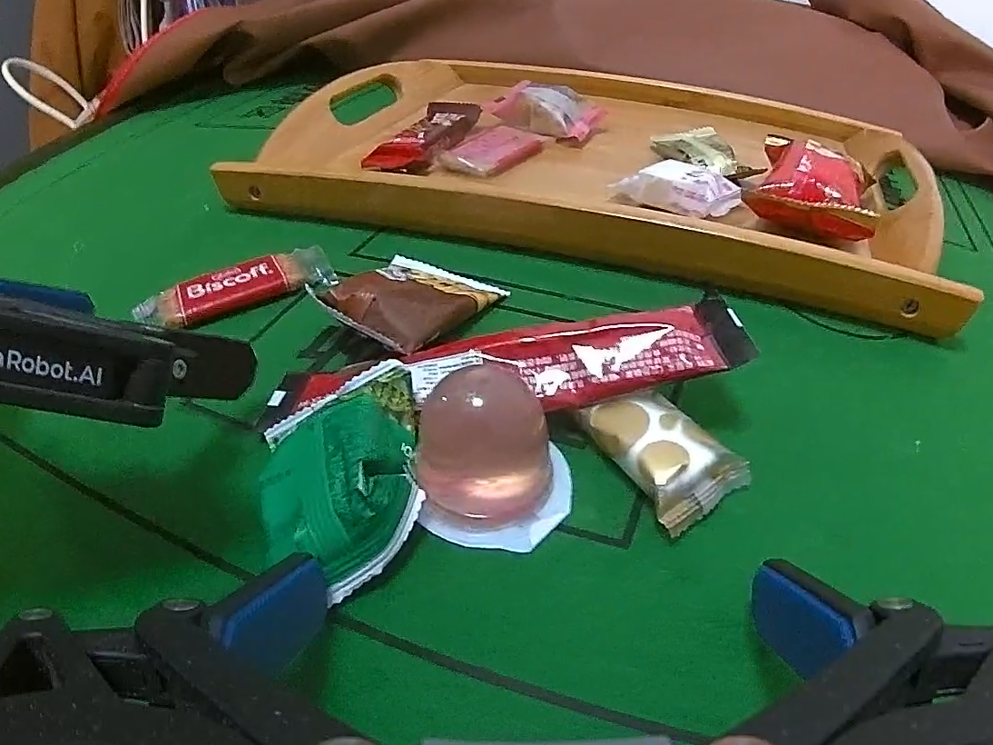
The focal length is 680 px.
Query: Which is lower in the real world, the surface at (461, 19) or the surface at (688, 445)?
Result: the surface at (688, 445)
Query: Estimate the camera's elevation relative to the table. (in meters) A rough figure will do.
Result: 0.14 m
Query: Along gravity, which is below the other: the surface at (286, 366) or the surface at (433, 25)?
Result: the surface at (286, 366)
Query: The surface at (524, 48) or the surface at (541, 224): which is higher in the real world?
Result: the surface at (524, 48)
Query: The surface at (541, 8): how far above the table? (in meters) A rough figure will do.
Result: 0.07 m
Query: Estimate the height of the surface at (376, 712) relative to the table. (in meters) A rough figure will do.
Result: 0.00 m
